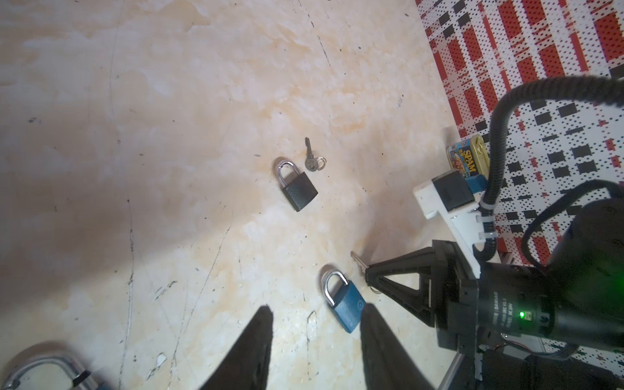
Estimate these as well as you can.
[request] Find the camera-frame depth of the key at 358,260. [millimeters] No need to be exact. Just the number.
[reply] 271
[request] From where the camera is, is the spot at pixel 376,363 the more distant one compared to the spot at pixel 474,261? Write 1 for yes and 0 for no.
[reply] 0
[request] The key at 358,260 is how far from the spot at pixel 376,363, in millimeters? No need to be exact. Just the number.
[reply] 202
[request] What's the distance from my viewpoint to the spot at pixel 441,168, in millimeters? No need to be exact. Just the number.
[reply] 434
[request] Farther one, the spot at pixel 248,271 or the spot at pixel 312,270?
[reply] spot at pixel 312,270
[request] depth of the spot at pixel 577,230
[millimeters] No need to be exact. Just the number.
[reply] 160
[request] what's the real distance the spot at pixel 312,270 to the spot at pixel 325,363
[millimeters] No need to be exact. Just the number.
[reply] 88
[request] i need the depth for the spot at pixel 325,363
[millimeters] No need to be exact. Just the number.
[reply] 226
